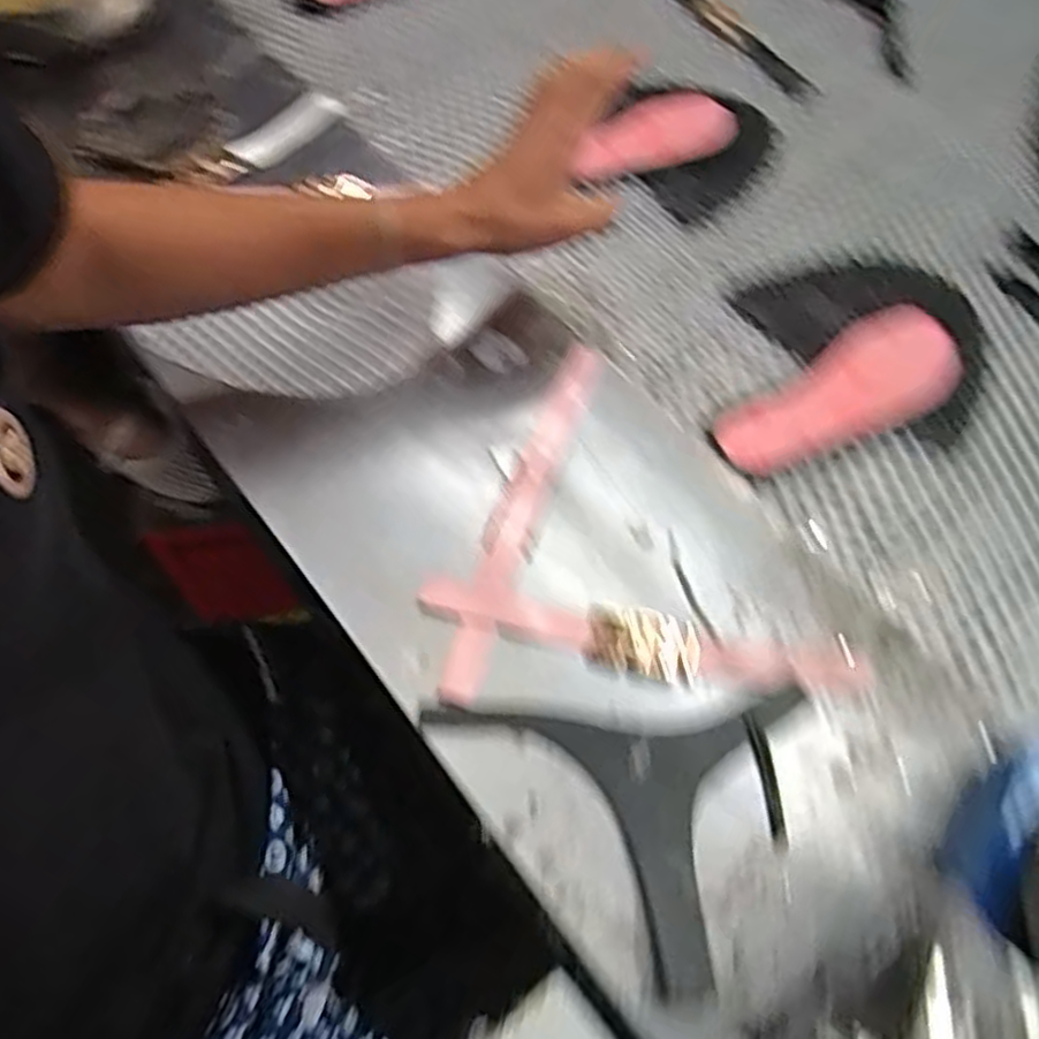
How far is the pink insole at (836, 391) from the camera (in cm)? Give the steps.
Endpoints: (721, 452), (952, 336)
True size ≈ 18.3 cm
Size in the image = √((952 - 721)² + (452 - 336)²) = 258 px
Focal length ≈ 810 px
Distance = focal length · true size / size in the image = 810 · 18.3 / 258 = 57.5 cm
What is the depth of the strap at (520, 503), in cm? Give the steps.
Endpoints: (586, 347), (450, 704)
True size ≈ 23.5 cm
Size in the image = √((586 - 450)² + (704 - 347)²) = 382 px
Distance = focal length · true size / size in the image = 810 · 23.5 / 382 = 49.8 cm
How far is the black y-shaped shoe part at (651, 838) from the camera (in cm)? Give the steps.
Endpoints: (420, 708), (800, 705)
True size ≈ 20.1 cm
Size in the image = √((800 - 420)² + (708 - 705)²) = 380 px
Distance = focal length · true size / size in the image = 810 · 20.1 / 380 = 42.8 cm
